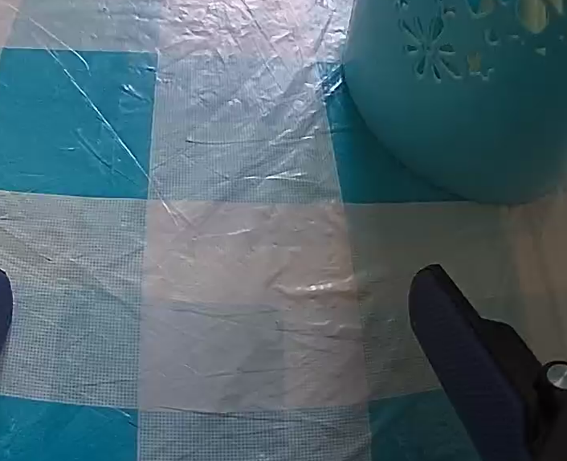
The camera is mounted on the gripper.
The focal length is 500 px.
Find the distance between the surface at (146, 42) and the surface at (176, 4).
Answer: 2.3 centimeters
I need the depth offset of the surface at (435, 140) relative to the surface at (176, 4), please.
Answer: -2.7 centimeters
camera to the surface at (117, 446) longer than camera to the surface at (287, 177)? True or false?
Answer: false
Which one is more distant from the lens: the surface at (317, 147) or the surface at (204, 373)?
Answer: the surface at (317, 147)
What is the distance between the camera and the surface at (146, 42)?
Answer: 15.4 centimeters
